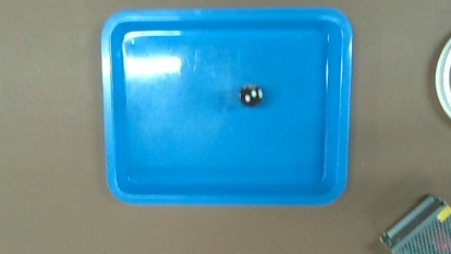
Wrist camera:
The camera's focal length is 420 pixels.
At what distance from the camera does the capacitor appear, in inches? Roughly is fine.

22 inches

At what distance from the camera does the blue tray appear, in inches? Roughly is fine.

23 inches

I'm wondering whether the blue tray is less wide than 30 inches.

yep

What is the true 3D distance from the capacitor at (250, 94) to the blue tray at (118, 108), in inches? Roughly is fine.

7 inches

